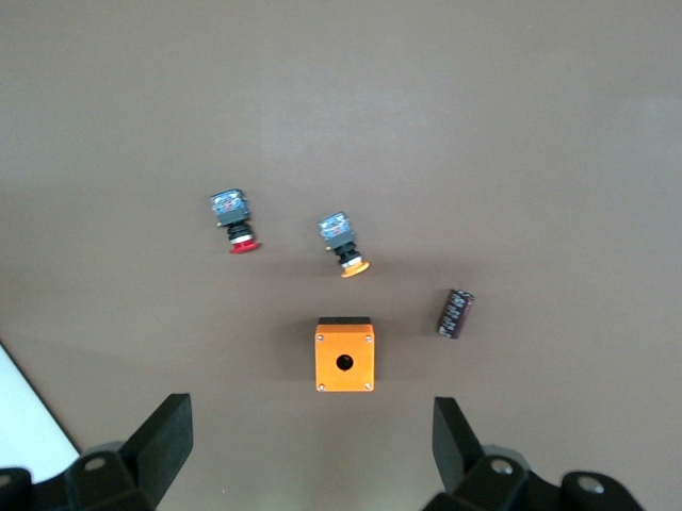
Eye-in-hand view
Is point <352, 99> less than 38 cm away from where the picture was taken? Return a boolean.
False
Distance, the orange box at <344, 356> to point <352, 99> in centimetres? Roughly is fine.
About 32 cm
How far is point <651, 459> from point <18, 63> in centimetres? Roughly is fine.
About 102 cm
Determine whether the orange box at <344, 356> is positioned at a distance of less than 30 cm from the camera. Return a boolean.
False
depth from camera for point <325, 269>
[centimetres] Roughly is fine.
About 55 cm
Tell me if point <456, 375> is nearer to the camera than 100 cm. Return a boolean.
True
